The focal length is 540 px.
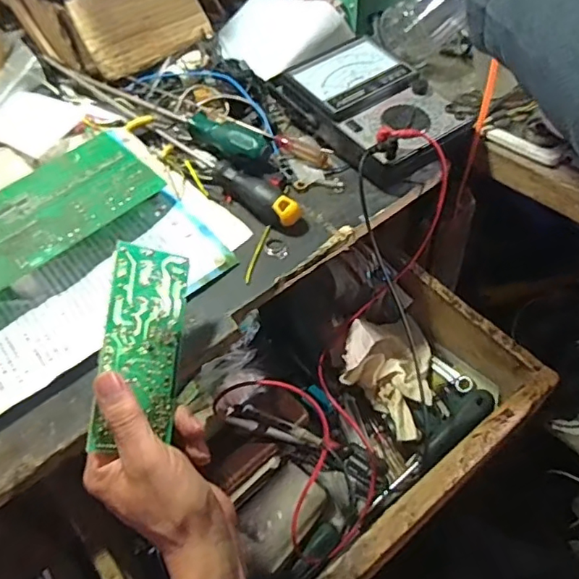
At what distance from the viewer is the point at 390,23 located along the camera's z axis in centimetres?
59.8

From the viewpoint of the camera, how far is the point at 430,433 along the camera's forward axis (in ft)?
1.755

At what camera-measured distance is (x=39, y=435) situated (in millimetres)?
386

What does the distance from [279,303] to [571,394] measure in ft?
1.516

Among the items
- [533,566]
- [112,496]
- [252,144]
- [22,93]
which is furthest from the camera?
[533,566]

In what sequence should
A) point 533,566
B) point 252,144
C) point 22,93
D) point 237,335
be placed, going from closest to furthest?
point 237,335 → point 252,144 → point 22,93 → point 533,566

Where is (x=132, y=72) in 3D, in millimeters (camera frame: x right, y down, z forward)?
(-172, -238, 591)

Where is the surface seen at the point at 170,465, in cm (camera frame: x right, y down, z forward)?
(-7.4, 11.0, 33.8)

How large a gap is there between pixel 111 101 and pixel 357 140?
0.904 ft

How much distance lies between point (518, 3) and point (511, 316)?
541mm

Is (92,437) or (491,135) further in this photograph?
(491,135)

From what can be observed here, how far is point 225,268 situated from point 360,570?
256mm

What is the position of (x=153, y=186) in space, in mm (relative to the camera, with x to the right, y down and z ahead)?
(-122, -93, 488)

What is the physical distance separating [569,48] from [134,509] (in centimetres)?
39.4

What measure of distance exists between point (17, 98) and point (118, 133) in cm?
14.8

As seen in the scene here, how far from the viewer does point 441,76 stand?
614 millimetres

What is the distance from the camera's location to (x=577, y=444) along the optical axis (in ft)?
2.400

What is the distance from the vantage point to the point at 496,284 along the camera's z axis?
82.8 centimetres

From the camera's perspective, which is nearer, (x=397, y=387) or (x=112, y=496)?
(x=112, y=496)

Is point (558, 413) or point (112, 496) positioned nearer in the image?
point (112, 496)

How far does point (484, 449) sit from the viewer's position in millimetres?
442

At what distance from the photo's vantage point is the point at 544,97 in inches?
14.42

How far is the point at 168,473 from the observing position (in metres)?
0.334
